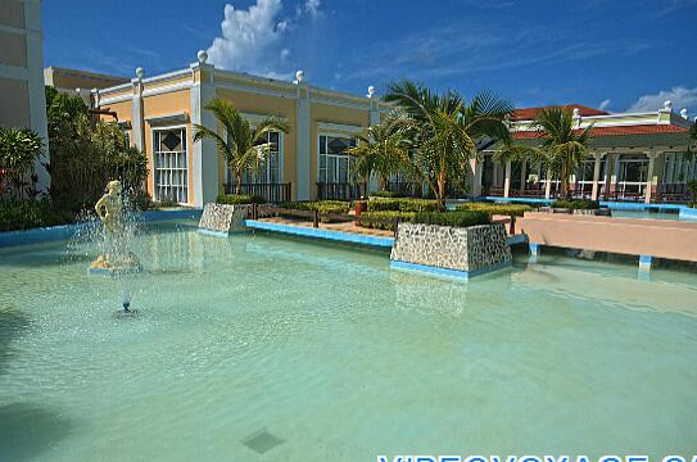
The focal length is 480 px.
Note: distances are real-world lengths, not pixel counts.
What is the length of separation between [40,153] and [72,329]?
10.2 metres

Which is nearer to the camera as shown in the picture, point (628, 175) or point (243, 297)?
point (243, 297)

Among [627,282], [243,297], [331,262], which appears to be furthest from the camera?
[331,262]

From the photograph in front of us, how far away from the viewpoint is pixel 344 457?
11.8 feet

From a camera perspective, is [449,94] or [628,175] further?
[628,175]

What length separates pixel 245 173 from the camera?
19964 millimetres

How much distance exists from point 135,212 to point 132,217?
63 cm

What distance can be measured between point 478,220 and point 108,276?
7.44m

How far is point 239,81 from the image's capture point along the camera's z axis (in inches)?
755

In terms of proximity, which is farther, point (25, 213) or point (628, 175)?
point (628, 175)

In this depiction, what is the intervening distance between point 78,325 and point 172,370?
215 cm

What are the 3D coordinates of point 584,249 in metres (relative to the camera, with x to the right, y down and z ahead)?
(5.77, 0.46, 11.93)

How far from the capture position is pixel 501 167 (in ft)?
104

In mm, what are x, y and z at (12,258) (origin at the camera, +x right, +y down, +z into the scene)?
(-7565, 619, 10666)

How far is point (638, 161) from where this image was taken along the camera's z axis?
28124 mm

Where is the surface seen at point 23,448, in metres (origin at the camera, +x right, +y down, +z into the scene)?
(-2.45, 1.64, 3.56)

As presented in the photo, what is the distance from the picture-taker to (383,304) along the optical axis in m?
7.61

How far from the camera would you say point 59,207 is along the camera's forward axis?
1516 centimetres

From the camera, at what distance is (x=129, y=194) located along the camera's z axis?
18651 mm

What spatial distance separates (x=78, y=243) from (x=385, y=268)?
335 inches

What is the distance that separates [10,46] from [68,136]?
3250mm

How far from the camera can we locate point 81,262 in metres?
10.4

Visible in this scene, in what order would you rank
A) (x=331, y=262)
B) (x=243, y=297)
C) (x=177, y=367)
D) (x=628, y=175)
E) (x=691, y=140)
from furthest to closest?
(x=628, y=175) > (x=691, y=140) > (x=331, y=262) > (x=243, y=297) > (x=177, y=367)
